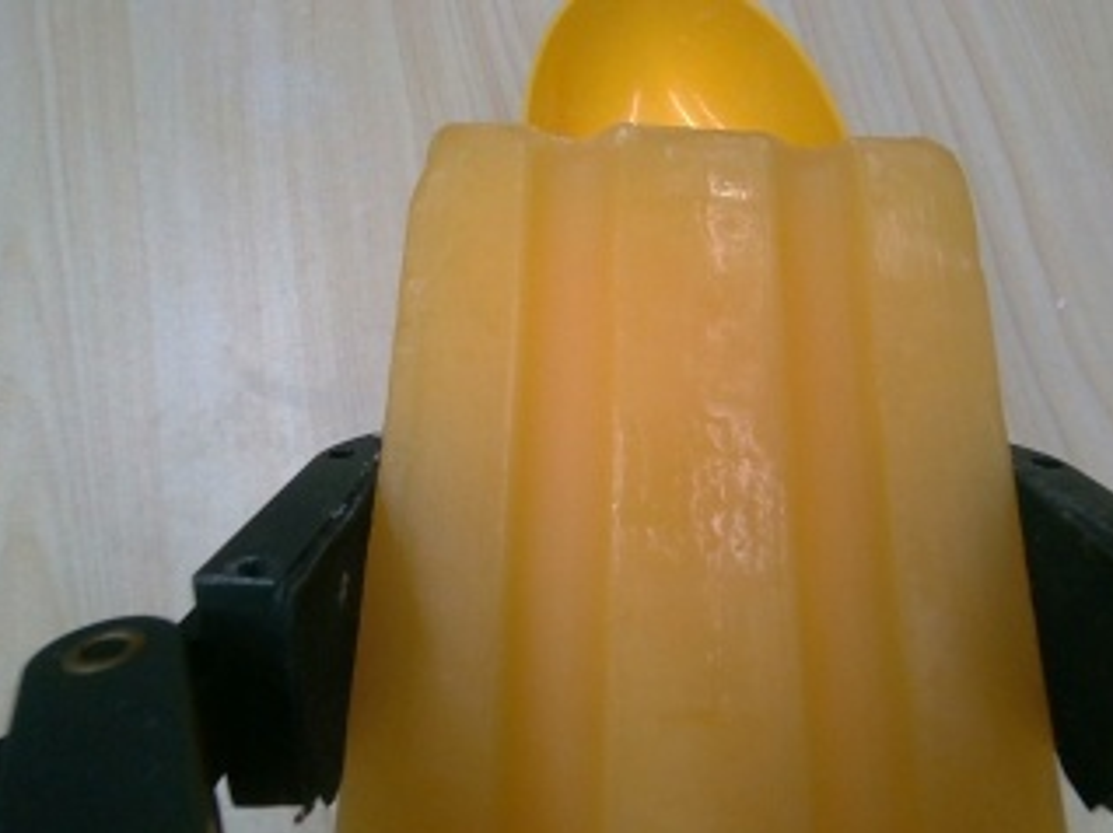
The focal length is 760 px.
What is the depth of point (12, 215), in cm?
22.3
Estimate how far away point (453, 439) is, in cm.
7.9
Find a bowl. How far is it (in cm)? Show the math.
Location: (687, 78)
Opposite edges: (538, 62), (818, 75)
Apparent span = √((818 - 538)² + (75 - 62)²) = 280 px
True span ≈ 6.9 cm
Distance from the camera = focal length × true span / apparent span = 760 × 6.9 / 280 = 18.7 cm
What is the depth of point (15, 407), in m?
0.208
